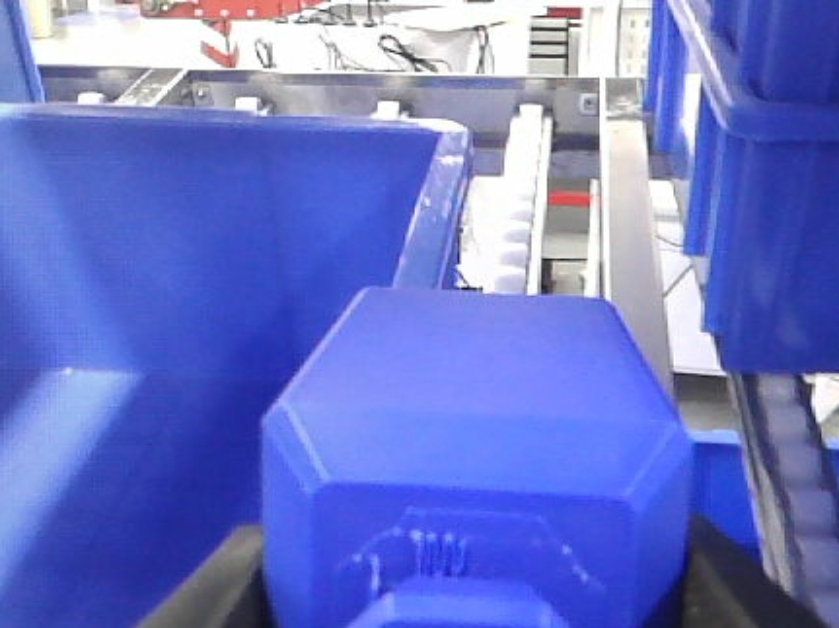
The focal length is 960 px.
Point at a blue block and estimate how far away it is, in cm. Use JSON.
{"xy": [477, 455], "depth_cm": 9.4}
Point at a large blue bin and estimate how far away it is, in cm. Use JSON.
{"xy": [84, 294], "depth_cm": 57.7}
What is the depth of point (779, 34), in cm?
49.0
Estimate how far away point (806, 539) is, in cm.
49.5
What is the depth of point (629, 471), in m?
0.093
